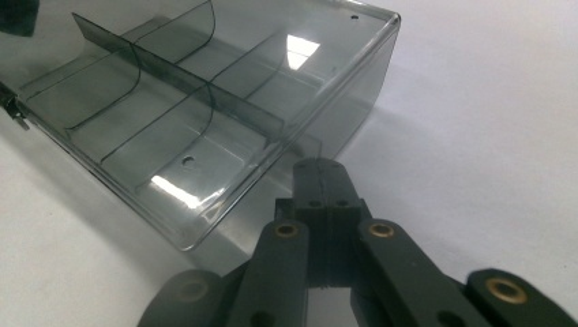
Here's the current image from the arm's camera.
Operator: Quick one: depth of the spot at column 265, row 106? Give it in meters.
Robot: Somewhere near 0.159 meters.
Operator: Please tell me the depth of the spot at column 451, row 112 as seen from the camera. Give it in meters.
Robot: Close to 0.154 meters.
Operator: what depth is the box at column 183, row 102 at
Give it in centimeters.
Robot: 16.0 centimeters or so.
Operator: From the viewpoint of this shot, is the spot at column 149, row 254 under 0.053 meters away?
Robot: No
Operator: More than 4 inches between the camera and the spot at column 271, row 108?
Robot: Yes
